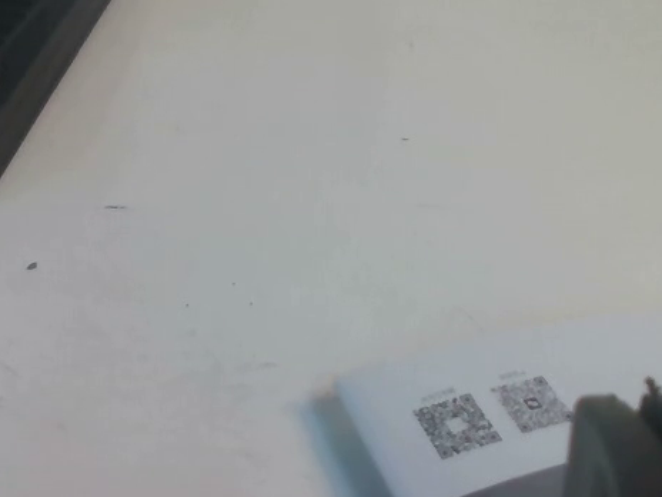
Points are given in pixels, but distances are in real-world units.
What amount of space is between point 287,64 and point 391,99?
6.2cm

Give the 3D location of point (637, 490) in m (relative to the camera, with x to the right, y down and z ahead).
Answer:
(0.031, 0.024, 0.088)

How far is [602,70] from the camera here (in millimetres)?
482

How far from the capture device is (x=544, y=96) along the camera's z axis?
0.46 m

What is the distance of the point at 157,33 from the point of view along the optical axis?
0.48 meters

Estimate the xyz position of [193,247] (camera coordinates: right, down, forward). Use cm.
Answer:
(-5.4, 0.0, 33.7)

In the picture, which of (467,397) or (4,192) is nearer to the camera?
(467,397)

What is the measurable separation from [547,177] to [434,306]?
109mm

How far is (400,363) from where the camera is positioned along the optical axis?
27.9 cm

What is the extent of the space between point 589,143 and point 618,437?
340 mm

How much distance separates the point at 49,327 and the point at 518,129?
0.24 metres

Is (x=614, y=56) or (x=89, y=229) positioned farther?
(x=614, y=56)

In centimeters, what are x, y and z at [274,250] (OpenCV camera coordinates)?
(-2.2, 0.1, 33.9)

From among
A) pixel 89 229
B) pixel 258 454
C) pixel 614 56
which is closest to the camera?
pixel 258 454

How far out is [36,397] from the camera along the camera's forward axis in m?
0.27

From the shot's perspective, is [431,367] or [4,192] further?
[4,192]

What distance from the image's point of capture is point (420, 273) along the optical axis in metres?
0.33

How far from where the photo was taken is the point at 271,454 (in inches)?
10.24

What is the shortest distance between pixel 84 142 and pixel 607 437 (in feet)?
1.08

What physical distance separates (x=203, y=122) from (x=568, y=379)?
21.6 centimetres

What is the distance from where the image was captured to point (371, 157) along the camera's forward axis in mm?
397

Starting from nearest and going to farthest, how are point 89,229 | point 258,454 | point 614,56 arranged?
1. point 258,454
2. point 89,229
3. point 614,56

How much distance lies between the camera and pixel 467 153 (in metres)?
0.41
